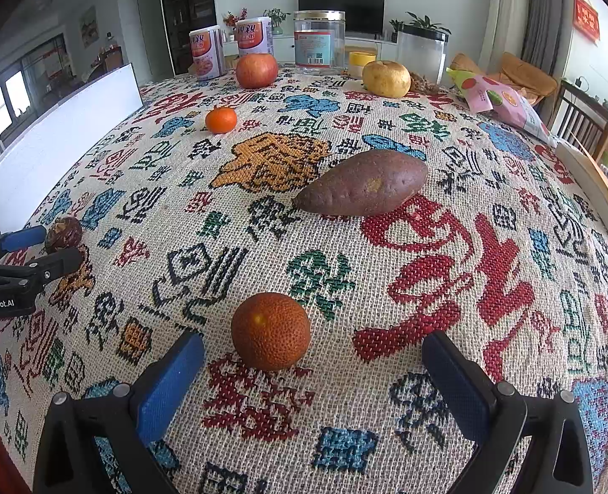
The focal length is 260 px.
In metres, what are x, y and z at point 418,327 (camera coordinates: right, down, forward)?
(0.055, 0.038, 0.111)

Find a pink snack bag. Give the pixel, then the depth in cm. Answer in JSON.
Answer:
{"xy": [501, 100], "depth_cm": 26.1}

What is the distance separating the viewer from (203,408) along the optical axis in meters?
0.09

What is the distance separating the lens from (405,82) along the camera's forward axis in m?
0.28

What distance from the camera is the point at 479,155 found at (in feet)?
0.69

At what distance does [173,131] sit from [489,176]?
1.140ft

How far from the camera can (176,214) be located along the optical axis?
166mm

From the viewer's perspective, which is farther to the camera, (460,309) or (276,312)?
(460,309)

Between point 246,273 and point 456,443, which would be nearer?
point 456,443

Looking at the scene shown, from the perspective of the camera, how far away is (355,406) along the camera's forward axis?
0.09 m

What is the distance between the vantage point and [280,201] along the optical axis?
17.0 centimetres

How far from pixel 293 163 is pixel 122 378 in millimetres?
183

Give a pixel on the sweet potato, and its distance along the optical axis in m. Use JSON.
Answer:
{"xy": [364, 182], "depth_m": 0.134}

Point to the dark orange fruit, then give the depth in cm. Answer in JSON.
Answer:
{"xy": [270, 330], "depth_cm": 8.9}

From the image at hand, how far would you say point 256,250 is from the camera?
14.3cm

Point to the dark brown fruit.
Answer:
(64, 234)

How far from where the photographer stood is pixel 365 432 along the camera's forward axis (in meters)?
0.08

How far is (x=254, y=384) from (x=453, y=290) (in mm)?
112

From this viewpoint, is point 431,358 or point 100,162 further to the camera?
point 100,162

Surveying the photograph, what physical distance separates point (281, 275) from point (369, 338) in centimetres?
5.4

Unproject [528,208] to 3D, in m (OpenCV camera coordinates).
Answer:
(0.181, -0.034, 0.150)
